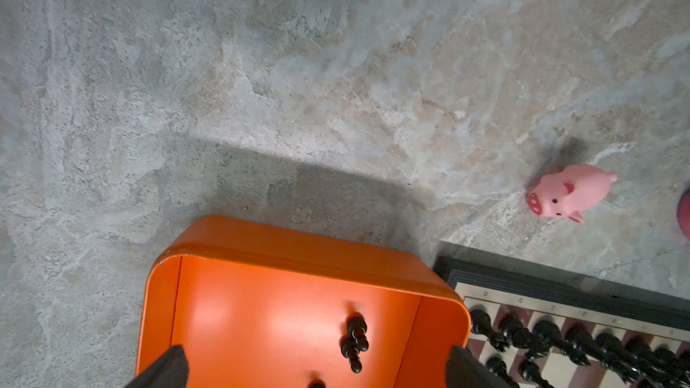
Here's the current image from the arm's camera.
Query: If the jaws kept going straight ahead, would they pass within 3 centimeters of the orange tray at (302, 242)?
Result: Yes.
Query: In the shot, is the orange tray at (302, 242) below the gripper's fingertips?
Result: No.
